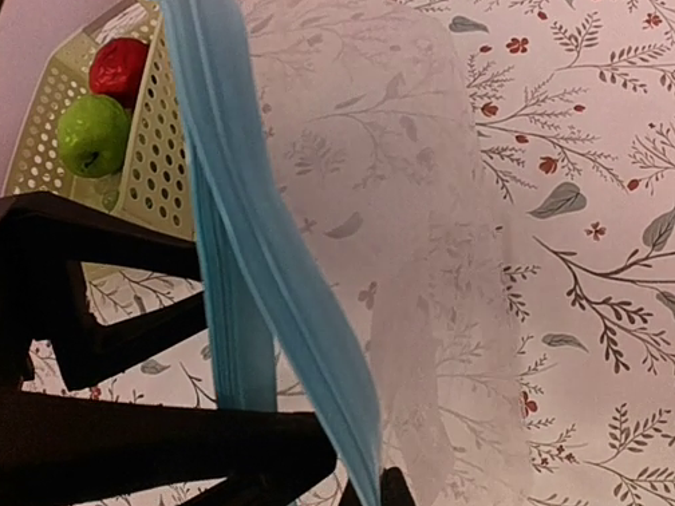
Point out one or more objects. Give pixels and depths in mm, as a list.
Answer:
- zip-top bag (382,159): 291 mm
- green apple (91,134): 358 mm
- pale green basket (160,159): 318 mm
- red apple (118,64): 387 mm

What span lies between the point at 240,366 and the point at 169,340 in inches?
2.91

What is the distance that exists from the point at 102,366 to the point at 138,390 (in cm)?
20.6

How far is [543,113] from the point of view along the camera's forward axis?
25.6cm

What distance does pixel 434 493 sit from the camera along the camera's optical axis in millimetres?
214

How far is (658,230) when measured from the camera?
0.206 metres

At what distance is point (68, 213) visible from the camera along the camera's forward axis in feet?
0.389

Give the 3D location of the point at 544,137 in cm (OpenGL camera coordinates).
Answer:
(12.4, 7.1, -25.1)

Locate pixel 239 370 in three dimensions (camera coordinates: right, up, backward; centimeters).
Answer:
(-1.8, -2.1, -8.0)

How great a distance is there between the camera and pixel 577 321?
212 millimetres

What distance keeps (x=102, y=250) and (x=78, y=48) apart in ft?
1.506

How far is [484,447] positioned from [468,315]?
0.072m

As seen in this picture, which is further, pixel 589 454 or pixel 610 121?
pixel 610 121

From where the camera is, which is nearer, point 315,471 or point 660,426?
point 315,471

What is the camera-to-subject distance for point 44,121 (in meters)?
0.424

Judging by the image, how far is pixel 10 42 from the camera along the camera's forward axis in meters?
0.509

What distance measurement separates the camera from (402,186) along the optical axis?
27.9 cm

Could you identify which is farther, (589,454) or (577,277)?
(577,277)
